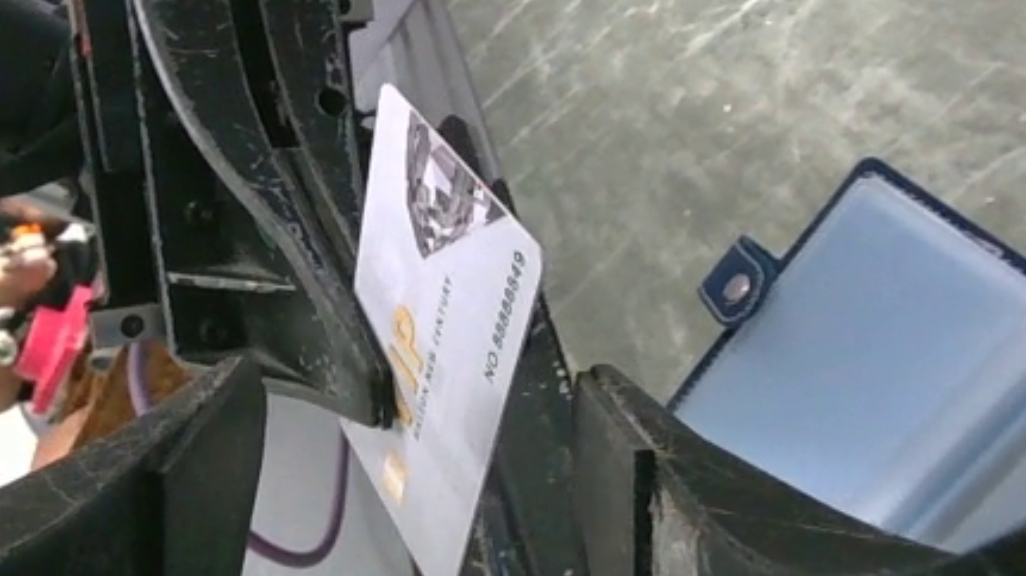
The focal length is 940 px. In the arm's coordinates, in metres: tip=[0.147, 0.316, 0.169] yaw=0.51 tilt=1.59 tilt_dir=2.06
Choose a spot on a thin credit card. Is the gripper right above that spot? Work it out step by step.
Thin credit card: pixel (448, 265)
Spot straight below the gripper: (459, 380)
Gap right in the image ≈ 0.010 m
Gap up in the image ≈ 0.013 m
Image right, in the arm's axes = (cos(yaw), sin(yaw)) = (cos(0.51), sin(0.51)) = (0.873, 0.488)
Image up, in the arm's axes = (-sin(yaw), cos(yaw)) = (-0.488, 0.873)
Move = gap right × image right + gap up × image up = 0.010 × (0.873, 0.488) + 0.013 × (-0.488, 0.873) = (0.002, 0.016) m
Goal = tip + move = (0.147, 0.316) + (0.002, 0.016) = (0.149, 0.332) m
Distance to move = √(0.002² + 0.016²) = 0.016 m
Lined up (within 0.02 m)? 0.016 < 0.02, so yes
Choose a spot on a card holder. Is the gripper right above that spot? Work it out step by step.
Card holder: pixel (898, 367)
Spot straight below the gripper: (459, 380)
Gap right in the image ≈ 0.007 m
Gap up in the image ≈ 0.050 m
Image right, in the arm's axes = (cos(yaw), sin(yaw)) = (cos(0.51), sin(0.51)) = (0.873, 0.488)
Image up, in the arm's axes = (-sin(yaw), cos(yaw)) = (-0.488, 0.873)
Move = gap right × image right + gap up × image up = 0.007 × (0.873, 0.488) + 0.050 × (-0.488, 0.873) = (-0.018, 0.047) m
Goal = tip + move = (0.147, 0.316) + (-0.018, 0.047) = (0.129, 0.363) m
Distance to move = √((-0.018)² + 0.047²) = 0.050 m
Lined up (within 0.02 m)? 0.050 ≥ 0.02, so no
